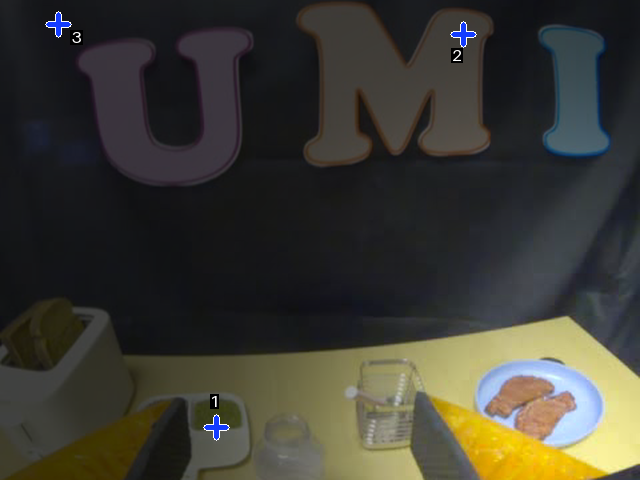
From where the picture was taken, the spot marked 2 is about 0.68m away.
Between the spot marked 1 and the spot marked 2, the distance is 0.82m.
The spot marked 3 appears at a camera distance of 0.59m.
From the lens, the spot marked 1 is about 0.51m away.
